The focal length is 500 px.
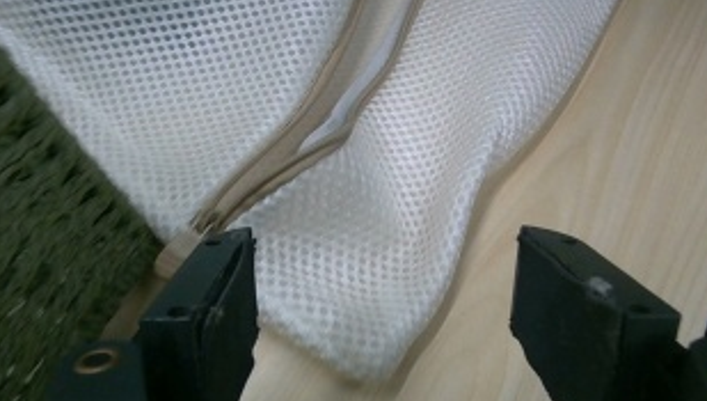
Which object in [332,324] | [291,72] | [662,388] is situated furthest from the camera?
[291,72]

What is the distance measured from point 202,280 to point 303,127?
0.111 metres

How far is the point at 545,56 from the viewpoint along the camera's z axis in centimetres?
21.0

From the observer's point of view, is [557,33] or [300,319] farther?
[557,33]

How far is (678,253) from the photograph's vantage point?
0.178 metres

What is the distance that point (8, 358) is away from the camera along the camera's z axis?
12.7 cm

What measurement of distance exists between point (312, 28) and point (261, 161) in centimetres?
6.2

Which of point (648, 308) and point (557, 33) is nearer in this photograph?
point (648, 308)

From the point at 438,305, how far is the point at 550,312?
0.068 metres

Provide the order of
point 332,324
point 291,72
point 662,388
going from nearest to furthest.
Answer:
point 662,388 < point 332,324 < point 291,72

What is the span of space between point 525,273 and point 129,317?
0.128 m

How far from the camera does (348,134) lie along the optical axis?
17.9 cm

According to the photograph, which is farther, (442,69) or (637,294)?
(442,69)

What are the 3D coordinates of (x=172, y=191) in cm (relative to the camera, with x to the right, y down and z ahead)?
(-6.1, -0.3, 16.8)

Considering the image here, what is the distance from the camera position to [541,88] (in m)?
0.202

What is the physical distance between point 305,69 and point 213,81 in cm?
3.7

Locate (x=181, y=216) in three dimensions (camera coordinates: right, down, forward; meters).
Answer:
(-0.056, 0.005, 0.162)

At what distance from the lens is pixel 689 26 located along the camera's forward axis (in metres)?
0.231

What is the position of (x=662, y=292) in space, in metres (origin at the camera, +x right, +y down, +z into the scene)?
(0.107, 0.032, 0.170)

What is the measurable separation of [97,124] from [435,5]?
0.497ft

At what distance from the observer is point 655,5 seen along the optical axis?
237mm

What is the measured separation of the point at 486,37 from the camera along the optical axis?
21.6 cm

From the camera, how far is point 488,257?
17.6 centimetres
